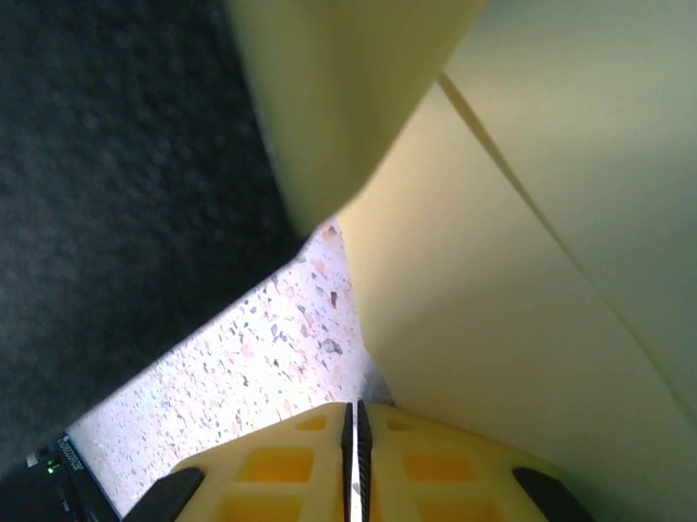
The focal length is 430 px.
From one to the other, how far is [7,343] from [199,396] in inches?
5.60

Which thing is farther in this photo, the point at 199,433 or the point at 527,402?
the point at 199,433

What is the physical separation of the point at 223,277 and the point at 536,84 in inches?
2.01

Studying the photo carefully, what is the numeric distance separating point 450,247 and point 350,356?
36mm

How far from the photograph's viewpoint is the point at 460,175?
66 millimetres

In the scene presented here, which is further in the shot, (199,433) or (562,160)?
(199,433)

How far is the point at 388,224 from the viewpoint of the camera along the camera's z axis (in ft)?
0.26

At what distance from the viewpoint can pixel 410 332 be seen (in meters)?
0.08

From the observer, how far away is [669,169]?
0.05 meters

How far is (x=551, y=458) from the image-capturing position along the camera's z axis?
67mm

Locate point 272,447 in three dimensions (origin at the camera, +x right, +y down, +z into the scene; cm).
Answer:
(-1.3, 3.0, 6.9)

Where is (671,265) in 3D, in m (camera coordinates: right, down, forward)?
(0.039, 0.000, 0.051)

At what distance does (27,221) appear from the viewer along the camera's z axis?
0.066ft

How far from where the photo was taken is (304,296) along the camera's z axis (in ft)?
0.33

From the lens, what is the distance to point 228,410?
0.14 m

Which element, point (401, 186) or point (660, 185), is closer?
point (660, 185)

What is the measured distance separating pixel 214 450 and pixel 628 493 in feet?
0.20

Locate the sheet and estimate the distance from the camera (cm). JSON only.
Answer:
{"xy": [523, 284], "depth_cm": 6.4}
